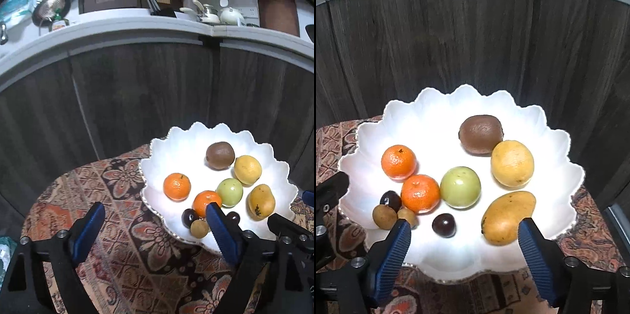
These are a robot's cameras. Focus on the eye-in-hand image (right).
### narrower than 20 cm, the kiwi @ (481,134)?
yes

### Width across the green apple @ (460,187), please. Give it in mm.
46 mm

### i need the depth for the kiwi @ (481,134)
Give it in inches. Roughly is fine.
10 in

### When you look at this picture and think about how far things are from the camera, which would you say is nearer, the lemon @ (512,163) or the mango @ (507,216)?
the mango

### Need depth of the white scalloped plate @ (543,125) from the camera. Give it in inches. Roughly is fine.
10 in

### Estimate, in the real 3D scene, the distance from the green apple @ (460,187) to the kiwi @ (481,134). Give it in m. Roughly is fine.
0.09 m

